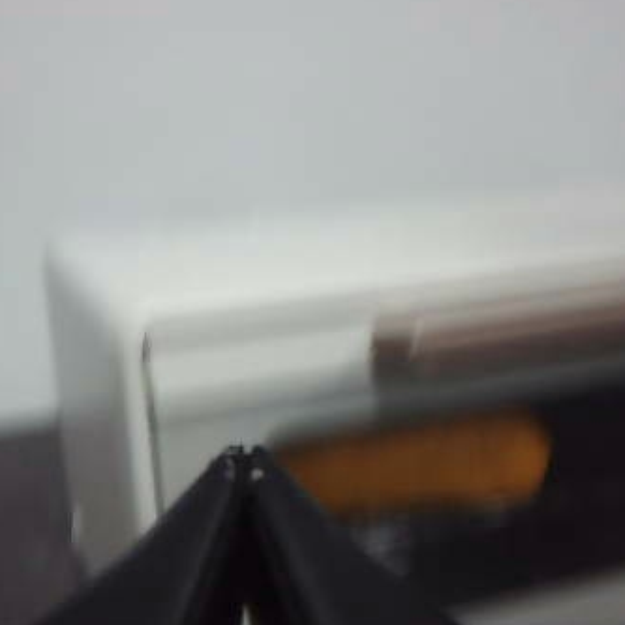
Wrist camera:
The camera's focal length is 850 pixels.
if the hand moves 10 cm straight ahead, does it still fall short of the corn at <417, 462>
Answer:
yes
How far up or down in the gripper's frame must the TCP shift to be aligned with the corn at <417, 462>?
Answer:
down 8.4 cm
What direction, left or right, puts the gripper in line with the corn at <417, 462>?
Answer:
right
